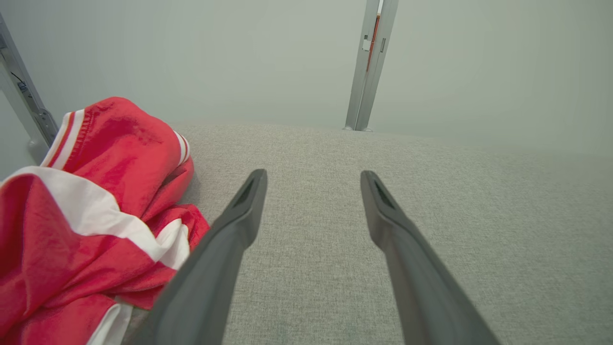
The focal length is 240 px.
Query: Can you tell if the spot at pixel <369, 51> is closer to the camera than the spot at pixel <138, 127>?
Result: No
Query: Compared with the spot at pixel <190, 264>, is the spot at pixel <481, 183> closer to the camera?
Result: No
Query: Report the point-to-point distance between the spot at pixel <369, 51> and the spot at pixel <166, 85>. In cm, please.
Result: 59.0 centimetres
Query: Which is further off, the spot at pixel <278, 54> or the spot at pixel <237, 321>?
Result: The spot at pixel <278, 54>
